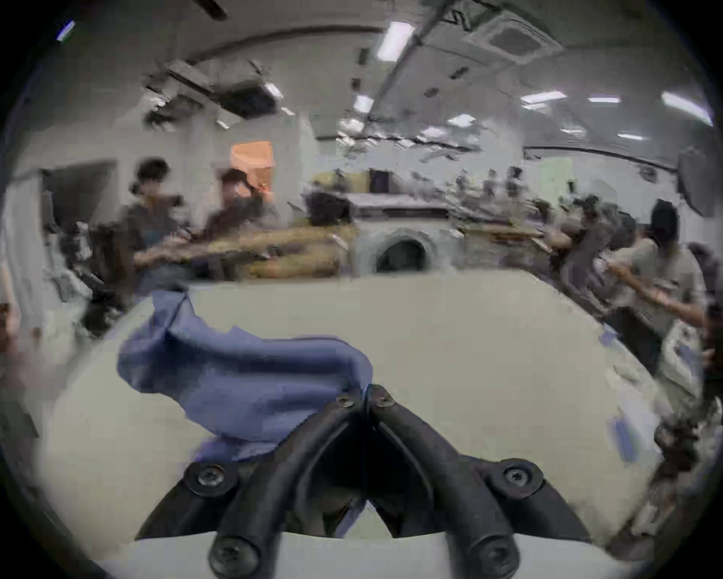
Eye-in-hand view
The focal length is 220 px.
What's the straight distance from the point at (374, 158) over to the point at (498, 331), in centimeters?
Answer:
769cm.
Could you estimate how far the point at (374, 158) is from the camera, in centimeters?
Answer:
667cm.
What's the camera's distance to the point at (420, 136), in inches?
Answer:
249in.
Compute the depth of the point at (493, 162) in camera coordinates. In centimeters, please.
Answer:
469cm.
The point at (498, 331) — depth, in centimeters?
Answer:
57cm.
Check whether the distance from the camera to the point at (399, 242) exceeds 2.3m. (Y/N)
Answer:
N.
